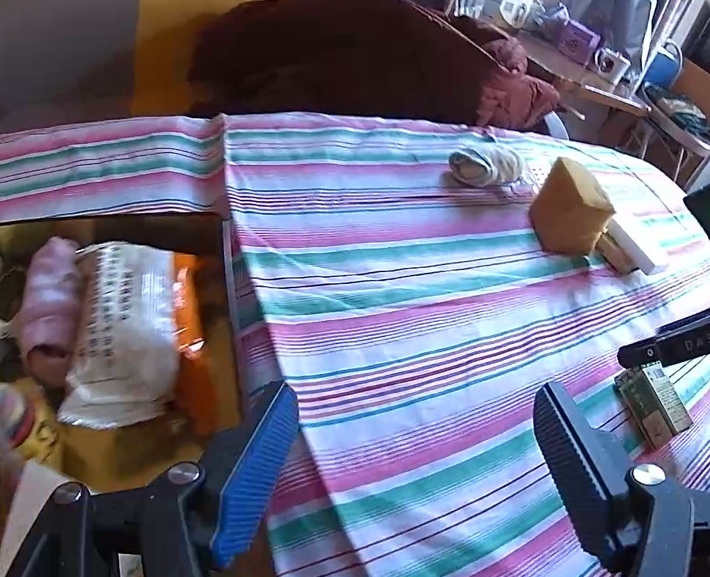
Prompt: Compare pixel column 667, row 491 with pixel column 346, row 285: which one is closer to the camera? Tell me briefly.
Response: Looks like pixel column 667, row 491.

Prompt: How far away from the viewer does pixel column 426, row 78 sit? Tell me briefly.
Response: Maybe 62.6 centimetres.

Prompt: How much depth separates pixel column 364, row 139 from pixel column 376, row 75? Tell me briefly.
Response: About 18.9 centimetres.

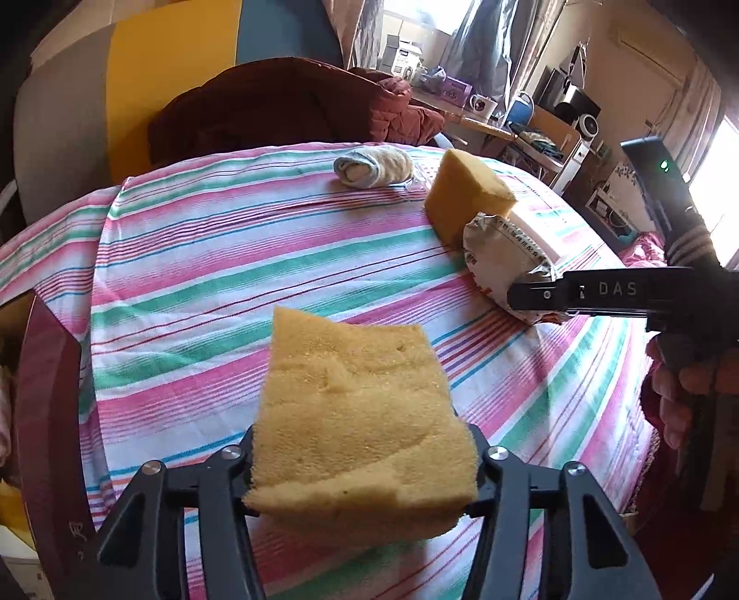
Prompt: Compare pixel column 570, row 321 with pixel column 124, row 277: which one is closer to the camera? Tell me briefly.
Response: Looks like pixel column 124, row 277.

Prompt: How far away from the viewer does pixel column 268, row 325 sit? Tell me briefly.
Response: Maybe 16.0 centimetres.

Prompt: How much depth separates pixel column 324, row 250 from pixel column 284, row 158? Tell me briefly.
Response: About 7.7 centimetres.

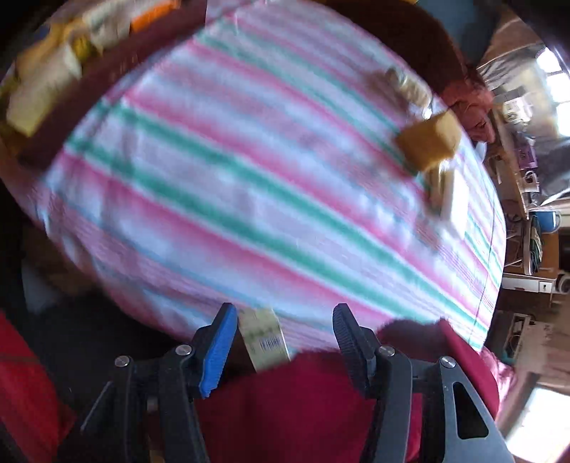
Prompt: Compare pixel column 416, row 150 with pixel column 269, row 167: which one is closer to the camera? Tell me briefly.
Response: Looks like pixel column 269, row 167.

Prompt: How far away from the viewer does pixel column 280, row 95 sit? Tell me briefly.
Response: Maybe 18.7 centimetres.

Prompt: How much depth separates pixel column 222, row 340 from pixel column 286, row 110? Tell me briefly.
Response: About 9.8 centimetres.

